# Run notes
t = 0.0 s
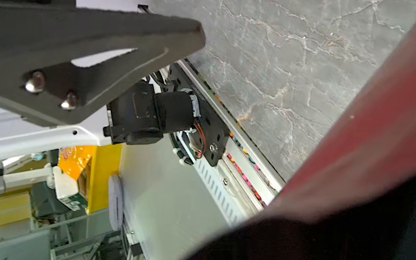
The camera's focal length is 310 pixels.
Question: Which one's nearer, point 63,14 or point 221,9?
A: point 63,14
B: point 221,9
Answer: A: point 63,14

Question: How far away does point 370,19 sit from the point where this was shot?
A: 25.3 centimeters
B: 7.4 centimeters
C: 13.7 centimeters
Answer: A: 25.3 centimeters

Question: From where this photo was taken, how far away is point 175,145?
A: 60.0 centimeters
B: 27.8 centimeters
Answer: A: 60.0 centimeters

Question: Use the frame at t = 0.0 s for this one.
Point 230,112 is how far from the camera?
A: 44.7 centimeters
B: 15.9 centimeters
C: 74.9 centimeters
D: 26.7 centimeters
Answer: A: 44.7 centimeters

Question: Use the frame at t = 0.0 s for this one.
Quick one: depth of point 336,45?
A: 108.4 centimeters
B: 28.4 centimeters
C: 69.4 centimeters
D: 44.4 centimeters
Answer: B: 28.4 centimeters

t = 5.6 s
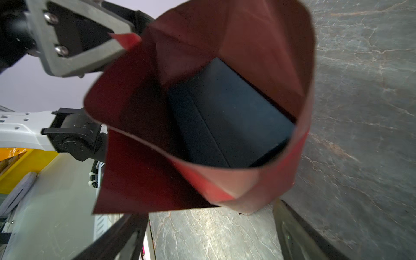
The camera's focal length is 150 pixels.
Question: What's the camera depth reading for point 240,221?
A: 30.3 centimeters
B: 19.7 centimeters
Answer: B: 19.7 centimeters

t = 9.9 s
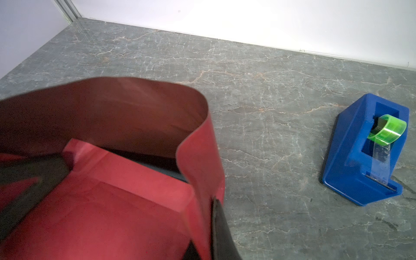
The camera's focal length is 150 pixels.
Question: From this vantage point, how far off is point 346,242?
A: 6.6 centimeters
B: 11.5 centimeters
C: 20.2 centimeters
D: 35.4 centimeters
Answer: C: 20.2 centimeters

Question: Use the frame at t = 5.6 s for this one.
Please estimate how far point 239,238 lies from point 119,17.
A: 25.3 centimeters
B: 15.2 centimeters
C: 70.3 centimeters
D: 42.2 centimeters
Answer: A: 25.3 centimeters

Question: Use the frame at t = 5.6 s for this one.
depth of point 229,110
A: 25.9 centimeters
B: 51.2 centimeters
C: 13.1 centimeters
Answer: C: 13.1 centimeters

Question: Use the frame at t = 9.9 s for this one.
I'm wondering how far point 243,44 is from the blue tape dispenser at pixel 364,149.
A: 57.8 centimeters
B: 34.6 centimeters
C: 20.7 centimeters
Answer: B: 34.6 centimeters

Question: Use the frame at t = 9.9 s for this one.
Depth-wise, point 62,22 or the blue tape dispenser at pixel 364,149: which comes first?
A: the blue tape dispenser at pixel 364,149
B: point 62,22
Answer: A: the blue tape dispenser at pixel 364,149

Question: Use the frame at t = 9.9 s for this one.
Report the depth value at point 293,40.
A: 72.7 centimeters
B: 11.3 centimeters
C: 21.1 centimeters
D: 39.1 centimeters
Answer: D: 39.1 centimeters

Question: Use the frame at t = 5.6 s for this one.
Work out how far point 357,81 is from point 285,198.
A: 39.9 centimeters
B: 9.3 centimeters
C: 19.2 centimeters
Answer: C: 19.2 centimeters

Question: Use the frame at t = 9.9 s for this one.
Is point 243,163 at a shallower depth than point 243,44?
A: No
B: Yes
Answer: B: Yes

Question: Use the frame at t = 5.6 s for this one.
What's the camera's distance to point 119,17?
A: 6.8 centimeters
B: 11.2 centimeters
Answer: B: 11.2 centimeters

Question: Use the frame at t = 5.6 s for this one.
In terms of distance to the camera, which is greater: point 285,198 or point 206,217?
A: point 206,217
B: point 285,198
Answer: A: point 206,217

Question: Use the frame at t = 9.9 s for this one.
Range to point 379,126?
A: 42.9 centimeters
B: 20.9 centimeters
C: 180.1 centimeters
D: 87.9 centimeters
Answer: B: 20.9 centimeters

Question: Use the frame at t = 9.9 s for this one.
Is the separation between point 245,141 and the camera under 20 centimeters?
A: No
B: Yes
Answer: A: No

